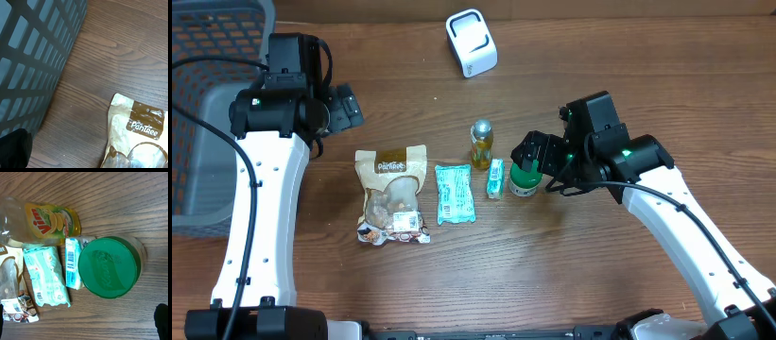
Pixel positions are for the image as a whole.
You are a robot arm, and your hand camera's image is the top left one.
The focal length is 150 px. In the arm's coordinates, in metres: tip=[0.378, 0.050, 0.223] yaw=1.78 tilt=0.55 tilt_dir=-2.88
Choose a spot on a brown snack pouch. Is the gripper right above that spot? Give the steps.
Brown snack pouch: pixel (148, 126)
Spot straight below the gripper: (105, 110)
Gap right in the image: about 0.086 m
Gap up in the image: about -0.028 m
Image right, in the arm's axes = (cos(yaw), sin(yaw)) = (cos(1.78), sin(1.78)) = (-0.208, 0.978)
Image up, in the arm's axes = (-sin(yaw), cos(yaw)) = (-0.978, -0.208)
Move = gap right * image right + gap up * image up = 0.086 * (-0.208, 0.978) + (-0.028) * (-0.978, -0.208) = (0.009, 0.090) m
New position = tip + move = (0.378, 0.050) + (0.009, 0.090) = (0.387, 0.140) m
Distance to move = sqrt(0.009^2 + 0.090^2) = 0.090 m
Lined up (within 0.02 m)? 0.090 >= 0.02, so no
